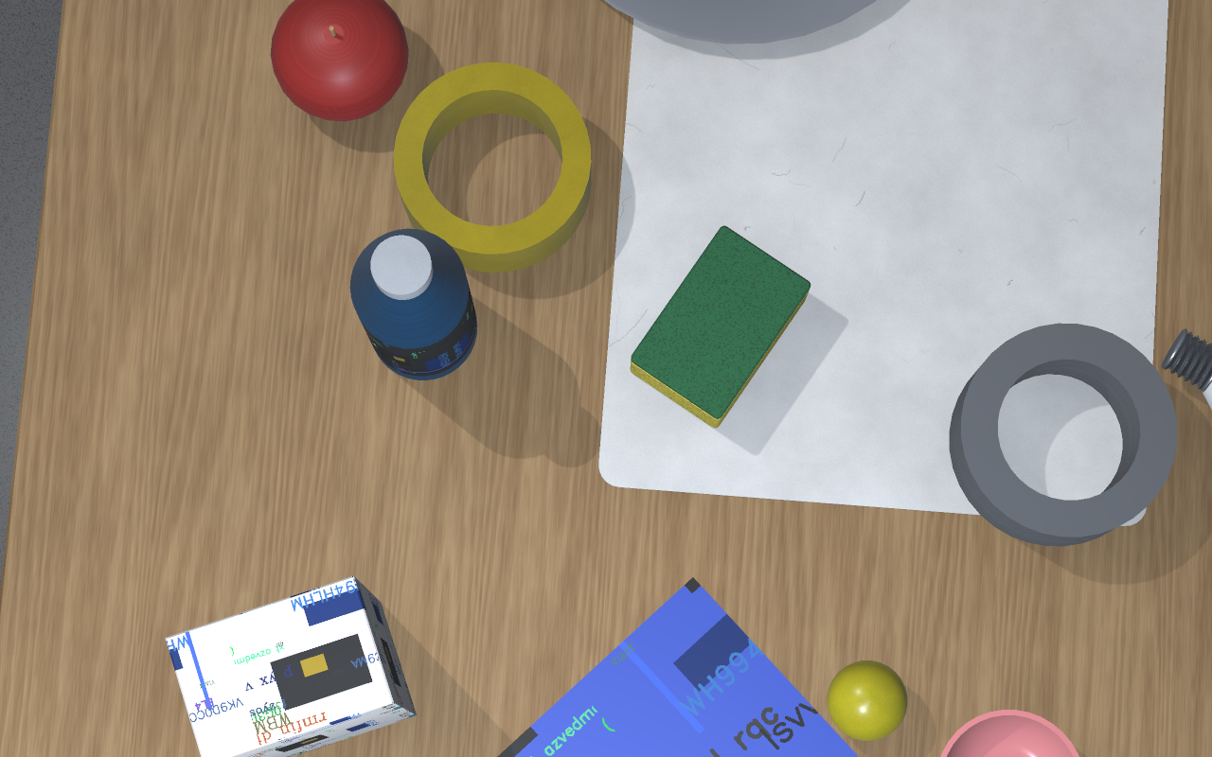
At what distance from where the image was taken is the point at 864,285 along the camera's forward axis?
4.739 feet

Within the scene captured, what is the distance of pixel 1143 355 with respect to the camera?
4.558 ft

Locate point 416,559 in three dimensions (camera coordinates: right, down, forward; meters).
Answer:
(-0.104, 0.099, 1.419)

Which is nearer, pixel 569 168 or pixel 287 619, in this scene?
pixel 287 619

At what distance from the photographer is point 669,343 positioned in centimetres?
139.8

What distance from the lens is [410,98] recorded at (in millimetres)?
1463

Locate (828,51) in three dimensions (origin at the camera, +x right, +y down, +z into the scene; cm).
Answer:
(12.5, -18.5, 146.7)

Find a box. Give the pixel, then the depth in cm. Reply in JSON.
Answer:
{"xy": [292, 674], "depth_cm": 125.1}

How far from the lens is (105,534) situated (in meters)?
1.421

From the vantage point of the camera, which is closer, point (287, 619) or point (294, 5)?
point (287, 619)

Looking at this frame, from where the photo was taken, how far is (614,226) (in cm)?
145.1

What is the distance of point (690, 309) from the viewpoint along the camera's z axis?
140.1 centimetres

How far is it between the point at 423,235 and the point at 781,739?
0.333 meters

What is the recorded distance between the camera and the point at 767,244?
57.02 inches

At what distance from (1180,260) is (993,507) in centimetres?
18.8

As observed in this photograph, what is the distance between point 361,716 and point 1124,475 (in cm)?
42.5

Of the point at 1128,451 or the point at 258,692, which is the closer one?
the point at 258,692

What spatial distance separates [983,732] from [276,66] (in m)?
0.525
